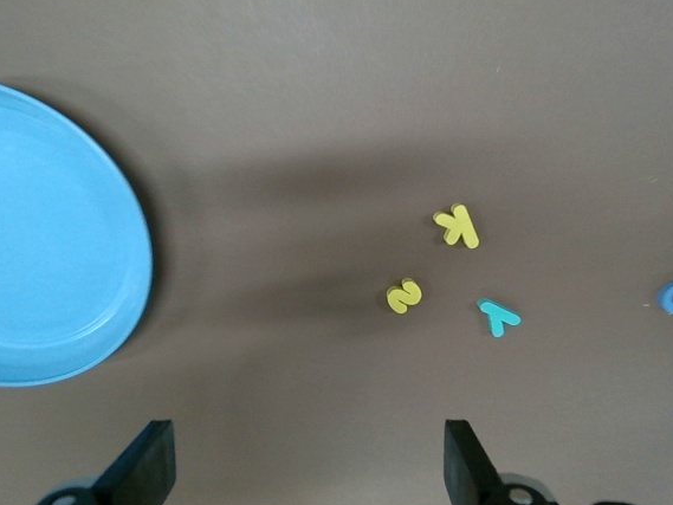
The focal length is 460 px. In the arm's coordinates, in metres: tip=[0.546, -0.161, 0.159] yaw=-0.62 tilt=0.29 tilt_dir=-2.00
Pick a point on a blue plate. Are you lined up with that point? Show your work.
Blue plate: pixel (56, 251)
Going straight down, the gripper lands at: (309, 261)
Gap right in the picture ≈ -0.166 m
Gap up in the picture ≈ 0.017 m
Picture right, in the arm's axes = (cos(yaw), sin(yaw)) = (cos(-0.62), sin(-0.62)) = (0.814, -0.581)
Picture up, in the arm's axes = (-sin(yaw), cos(yaw)) = (0.581, 0.814)
Move = gap right × picture right + gap up × picture up = -0.166 × (0.814, -0.581) + 0.017 × (0.581, 0.814) = (-0.125, 0.110) m
New position = tip + move = (0.546, -0.161) + (-0.125, 0.110) = (0.421, -0.051) m
Distance to move = √((-0.125)² + 0.110²) = 0.167 m
Lined up (within 0.02 m)? 0.167 ≥ 0.02, so no
